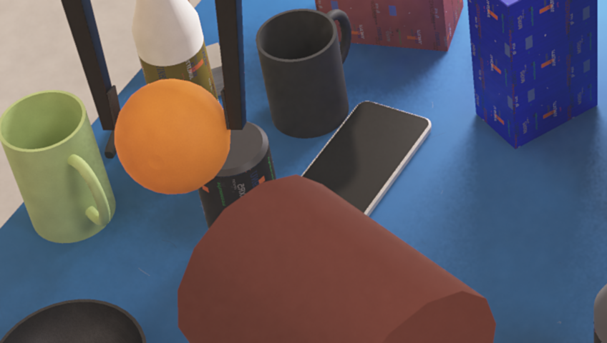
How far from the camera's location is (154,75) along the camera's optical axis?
1.337 meters

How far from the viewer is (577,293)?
4.033ft

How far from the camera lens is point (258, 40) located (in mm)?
1364

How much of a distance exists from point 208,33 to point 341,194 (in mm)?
285

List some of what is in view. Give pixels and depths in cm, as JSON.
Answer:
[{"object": "mug", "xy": [60, 170], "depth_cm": 128.8}]

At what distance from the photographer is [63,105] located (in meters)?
1.330

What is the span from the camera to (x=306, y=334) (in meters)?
0.566

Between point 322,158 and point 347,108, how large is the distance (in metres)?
0.071

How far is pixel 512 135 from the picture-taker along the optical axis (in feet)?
4.412

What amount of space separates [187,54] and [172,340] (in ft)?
0.830

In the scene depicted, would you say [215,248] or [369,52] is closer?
[215,248]

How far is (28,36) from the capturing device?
2.828 m

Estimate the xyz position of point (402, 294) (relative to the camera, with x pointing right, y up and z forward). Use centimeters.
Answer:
(3.7, -4.6, 56.3)

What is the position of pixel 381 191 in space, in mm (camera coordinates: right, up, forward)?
(69, -18, 1331)

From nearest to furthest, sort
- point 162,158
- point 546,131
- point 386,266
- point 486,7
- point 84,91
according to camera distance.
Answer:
point 386,266
point 162,158
point 486,7
point 546,131
point 84,91

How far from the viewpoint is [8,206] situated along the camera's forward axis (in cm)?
251.0

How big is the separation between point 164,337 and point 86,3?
1.466 ft
